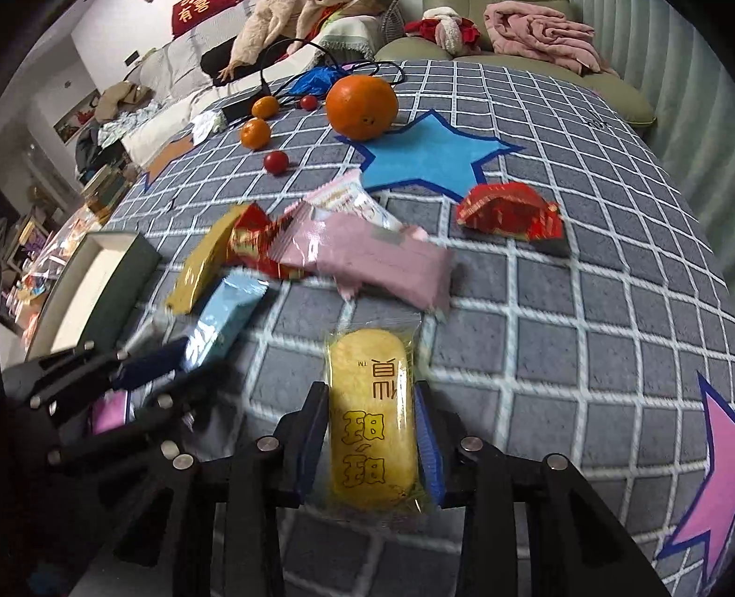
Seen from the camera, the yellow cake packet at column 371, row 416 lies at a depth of 11 cm.
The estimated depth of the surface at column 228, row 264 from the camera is 18 cm.
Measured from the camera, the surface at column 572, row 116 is 24 cm away.
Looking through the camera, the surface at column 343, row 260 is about 14 cm away.
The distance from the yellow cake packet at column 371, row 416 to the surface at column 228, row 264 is 14 cm.
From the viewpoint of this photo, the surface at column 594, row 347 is 11 cm away.
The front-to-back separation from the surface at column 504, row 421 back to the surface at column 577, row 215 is 5 cm.
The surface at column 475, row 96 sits 27 cm from the camera.
